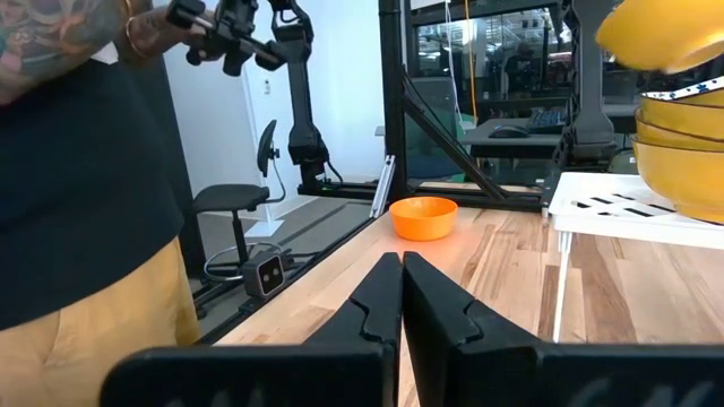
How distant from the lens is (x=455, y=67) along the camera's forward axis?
340.9 centimetres

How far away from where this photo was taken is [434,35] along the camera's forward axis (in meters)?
3.408

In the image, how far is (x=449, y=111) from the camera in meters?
2.700

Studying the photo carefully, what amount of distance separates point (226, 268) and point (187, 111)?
4.229 feet

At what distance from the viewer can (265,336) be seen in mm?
407

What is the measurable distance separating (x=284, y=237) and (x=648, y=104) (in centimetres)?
271.9

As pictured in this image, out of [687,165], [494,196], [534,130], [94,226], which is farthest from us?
[534,130]

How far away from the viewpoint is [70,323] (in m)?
0.369

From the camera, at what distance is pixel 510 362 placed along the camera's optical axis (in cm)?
4.1

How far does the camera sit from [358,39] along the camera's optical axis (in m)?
3.026

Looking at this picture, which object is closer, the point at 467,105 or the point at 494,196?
the point at 494,196

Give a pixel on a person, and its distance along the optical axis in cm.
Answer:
[80, 170], 37.2 cm

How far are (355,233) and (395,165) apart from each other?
0.692 ft

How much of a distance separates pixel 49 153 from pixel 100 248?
0.350ft

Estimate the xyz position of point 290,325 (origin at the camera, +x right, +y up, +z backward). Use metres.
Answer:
(-0.092, -0.139, -0.424)

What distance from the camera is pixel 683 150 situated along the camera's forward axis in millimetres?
243

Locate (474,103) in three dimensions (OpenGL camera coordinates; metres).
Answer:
(0.977, 0.942, -3.411)

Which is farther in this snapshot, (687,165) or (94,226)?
(94,226)
